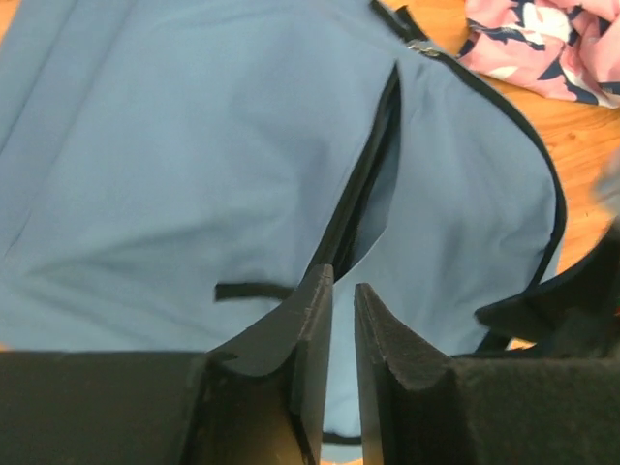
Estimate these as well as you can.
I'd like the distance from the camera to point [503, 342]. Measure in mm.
314
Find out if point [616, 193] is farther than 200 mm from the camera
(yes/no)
no
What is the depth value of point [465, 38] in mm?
417
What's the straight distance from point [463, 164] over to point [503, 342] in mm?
142
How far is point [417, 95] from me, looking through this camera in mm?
288
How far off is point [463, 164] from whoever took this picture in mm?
307
